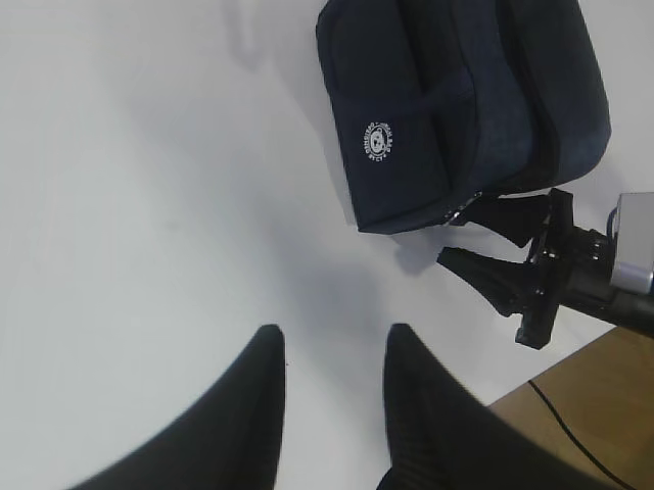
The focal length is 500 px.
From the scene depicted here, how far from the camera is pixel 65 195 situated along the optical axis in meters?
0.407

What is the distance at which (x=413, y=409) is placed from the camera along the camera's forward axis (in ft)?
0.284

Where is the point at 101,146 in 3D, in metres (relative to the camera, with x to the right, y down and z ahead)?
(-0.188, -0.068, 0.422)

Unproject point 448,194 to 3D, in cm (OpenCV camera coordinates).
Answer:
(8.1, -2.3, 33.7)

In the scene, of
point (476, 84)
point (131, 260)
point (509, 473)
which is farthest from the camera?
point (131, 260)

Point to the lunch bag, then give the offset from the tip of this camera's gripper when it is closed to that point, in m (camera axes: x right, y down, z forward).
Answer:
(460, 113), offset (0.080, -0.106, 0.192)

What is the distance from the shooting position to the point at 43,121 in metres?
0.413

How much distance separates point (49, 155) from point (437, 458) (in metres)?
0.426

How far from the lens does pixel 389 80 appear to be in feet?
1.211

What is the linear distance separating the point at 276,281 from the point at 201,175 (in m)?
0.114

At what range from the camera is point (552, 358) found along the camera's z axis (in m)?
0.508

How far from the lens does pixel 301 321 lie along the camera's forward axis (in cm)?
44.3

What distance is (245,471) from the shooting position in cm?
7.2

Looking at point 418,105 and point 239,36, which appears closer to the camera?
point 418,105

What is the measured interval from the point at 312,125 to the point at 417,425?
0.418m

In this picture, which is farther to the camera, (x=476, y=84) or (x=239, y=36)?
(x=239, y=36)

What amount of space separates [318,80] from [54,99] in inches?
9.08

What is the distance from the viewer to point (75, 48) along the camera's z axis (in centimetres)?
43.0

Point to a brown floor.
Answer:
[593, 409]
